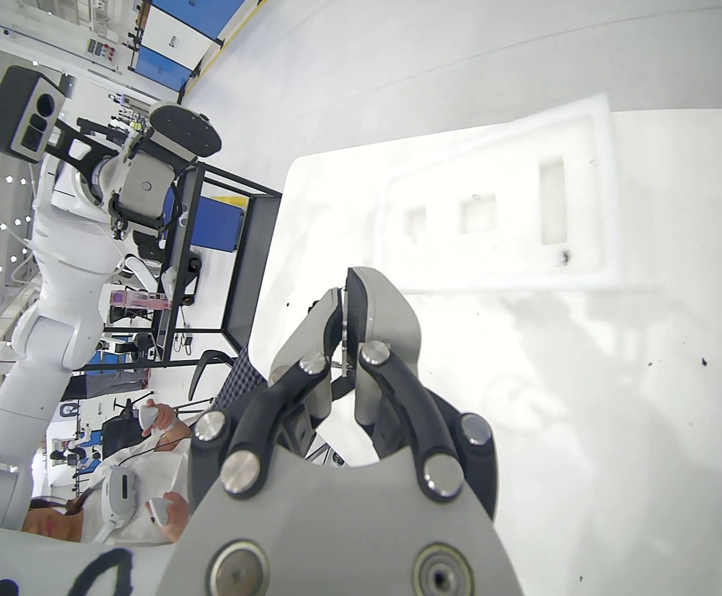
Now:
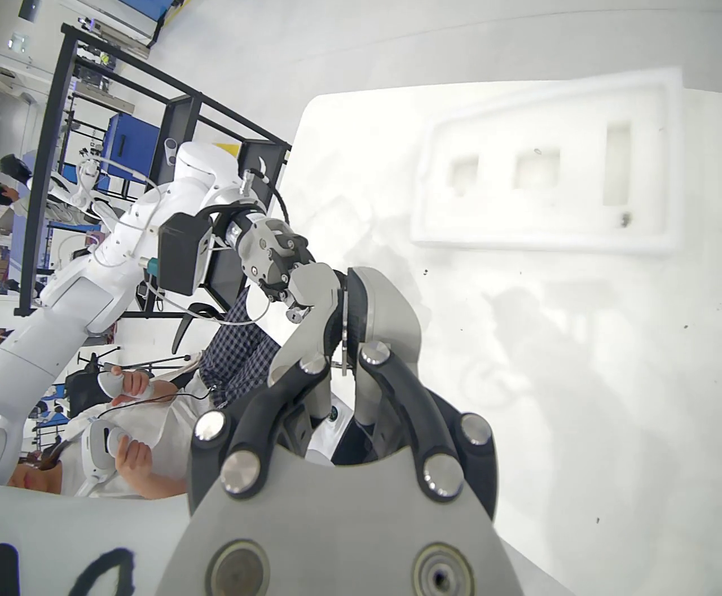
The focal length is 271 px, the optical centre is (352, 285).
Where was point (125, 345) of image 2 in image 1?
[158, 389]
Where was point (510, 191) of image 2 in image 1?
[456, 237]
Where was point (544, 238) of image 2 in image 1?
[490, 281]
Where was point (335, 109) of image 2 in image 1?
[312, 168]
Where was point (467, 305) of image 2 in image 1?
[433, 348]
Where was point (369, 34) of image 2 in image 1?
[357, 85]
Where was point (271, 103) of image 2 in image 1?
[277, 156]
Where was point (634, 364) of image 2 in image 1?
[599, 408]
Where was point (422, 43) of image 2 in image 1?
[405, 87]
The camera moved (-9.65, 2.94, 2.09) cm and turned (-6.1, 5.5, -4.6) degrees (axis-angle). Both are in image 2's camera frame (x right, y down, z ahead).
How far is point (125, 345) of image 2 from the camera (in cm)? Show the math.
Same point in image 1: (158, 389)
Lens distortion: too large to triangulate
Depth by eye ≈ 305.3 cm
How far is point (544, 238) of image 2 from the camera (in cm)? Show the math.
Same point in image 1: (490, 281)
Lens distortion: too large to triangulate
Depth by eye ≈ 31.7 cm
